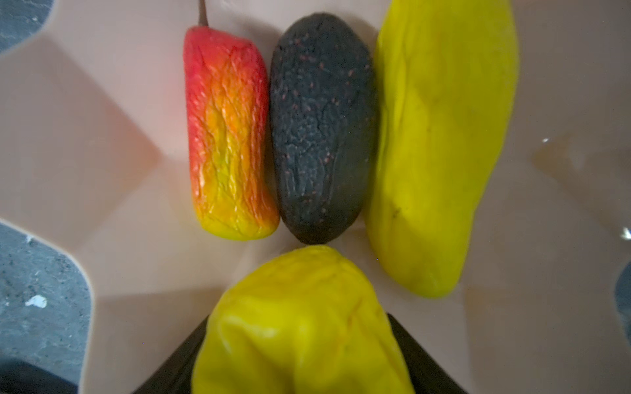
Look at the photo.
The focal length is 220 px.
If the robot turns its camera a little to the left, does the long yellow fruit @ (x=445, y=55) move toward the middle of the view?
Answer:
No
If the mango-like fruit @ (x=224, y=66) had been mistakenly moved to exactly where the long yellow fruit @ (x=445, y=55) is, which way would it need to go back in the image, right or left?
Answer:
Left
